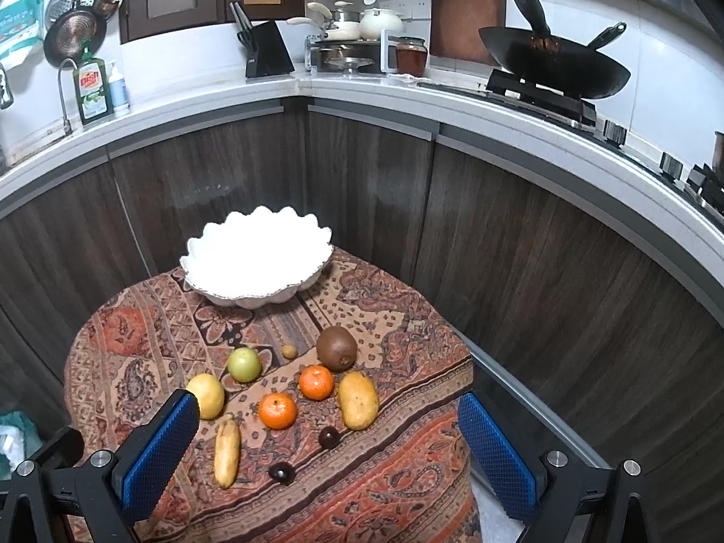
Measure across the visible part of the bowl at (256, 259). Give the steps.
Real span ≈ 27.5 cm
Edges: (185, 272), (330, 242)
Span in pixels = √((330 - 185)² + (272 - 242)²) = 148 px
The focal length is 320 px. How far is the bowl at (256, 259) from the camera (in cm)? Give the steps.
Distance = focal length · real span / span in pixels = 320 · 27.5 / 148 = 59.5 cm
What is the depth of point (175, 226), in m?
0.642
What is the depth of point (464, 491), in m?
0.286
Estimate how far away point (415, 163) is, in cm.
46.0
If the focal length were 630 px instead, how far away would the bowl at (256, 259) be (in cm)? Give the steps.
Distance = focal length · real span / span in pixels = 630 · 27.5 / 148 = 117.1 cm
